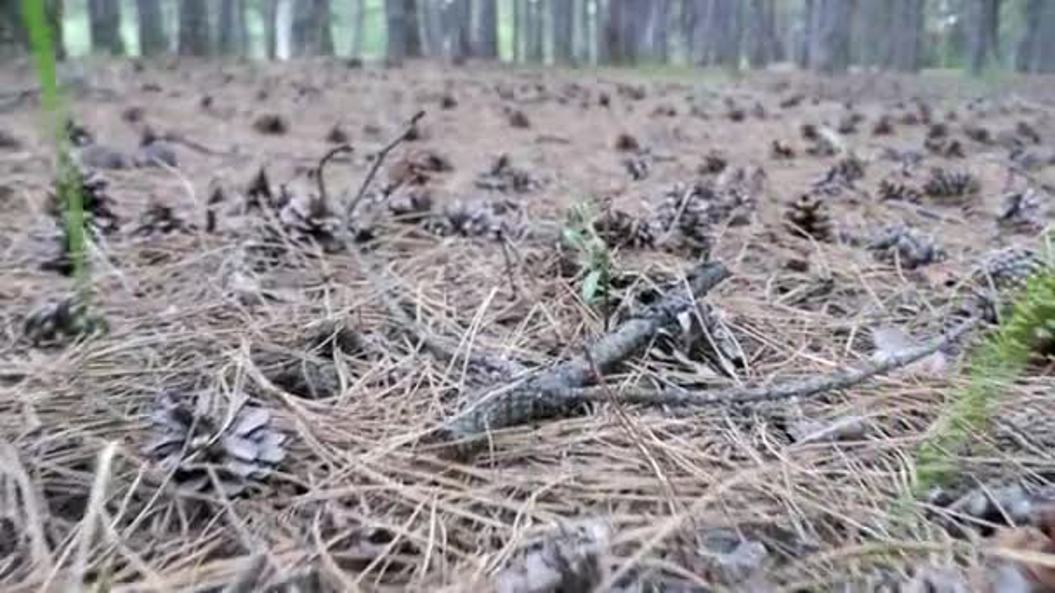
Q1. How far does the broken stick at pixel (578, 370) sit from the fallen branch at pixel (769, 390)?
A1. 3.7 inches

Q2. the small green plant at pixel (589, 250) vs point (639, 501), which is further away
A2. the small green plant at pixel (589, 250)

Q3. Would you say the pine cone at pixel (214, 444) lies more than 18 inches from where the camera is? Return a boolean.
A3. true

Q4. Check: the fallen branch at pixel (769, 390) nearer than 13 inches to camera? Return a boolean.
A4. false

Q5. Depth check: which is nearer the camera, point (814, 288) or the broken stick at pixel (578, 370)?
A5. the broken stick at pixel (578, 370)

